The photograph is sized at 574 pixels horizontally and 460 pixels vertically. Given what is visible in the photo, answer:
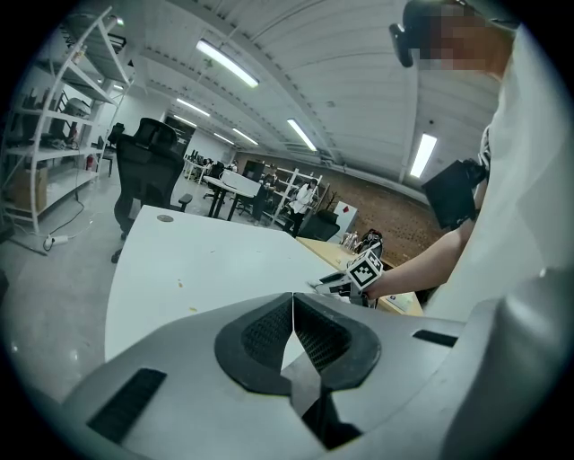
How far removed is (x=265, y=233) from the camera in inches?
28.69

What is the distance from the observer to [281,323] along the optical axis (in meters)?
0.09

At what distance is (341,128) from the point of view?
8.082ft

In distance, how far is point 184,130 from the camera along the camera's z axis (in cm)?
409.6

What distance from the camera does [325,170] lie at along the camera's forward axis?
4.23 m

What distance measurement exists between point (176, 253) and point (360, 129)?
10.774 ft

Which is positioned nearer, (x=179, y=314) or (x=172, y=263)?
(x=179, y=314)

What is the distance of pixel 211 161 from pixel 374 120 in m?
5.58

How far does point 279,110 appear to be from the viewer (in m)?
2.65

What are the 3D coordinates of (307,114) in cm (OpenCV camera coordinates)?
(35.5, -234.9, 230.8)

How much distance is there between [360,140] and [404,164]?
3.515ft

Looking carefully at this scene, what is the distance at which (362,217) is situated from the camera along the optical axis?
3472 mm

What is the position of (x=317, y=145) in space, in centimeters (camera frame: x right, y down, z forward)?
(82.6, -242.7, 360.5)

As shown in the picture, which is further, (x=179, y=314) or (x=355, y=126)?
(x=355, y=126)

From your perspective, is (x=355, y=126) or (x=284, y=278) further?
(x=355, y=126)

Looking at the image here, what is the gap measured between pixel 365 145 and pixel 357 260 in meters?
3.41

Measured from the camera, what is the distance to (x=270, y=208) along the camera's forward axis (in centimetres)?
440.6
